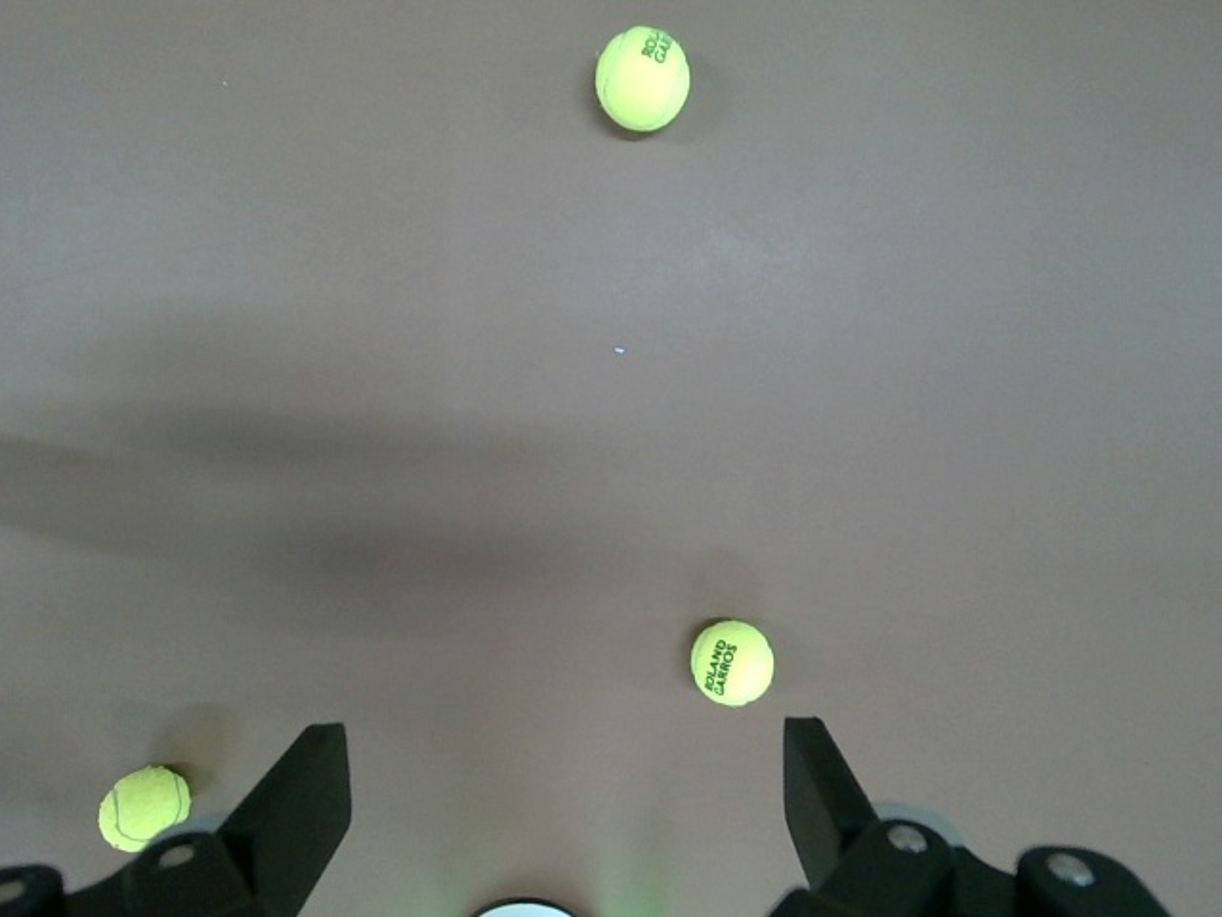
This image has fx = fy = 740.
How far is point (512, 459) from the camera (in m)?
0.618
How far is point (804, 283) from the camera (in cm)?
59.7
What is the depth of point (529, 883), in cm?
69.2
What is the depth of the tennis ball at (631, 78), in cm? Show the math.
Real size: about 6.5 cm
Endpoints: (596, 78), (688, 78)
Size in pixels = 688 - 596 = 92 px
Depth = focal length * real size / size in pixels = 740 * 6.5 / 92 = 52.3 cm
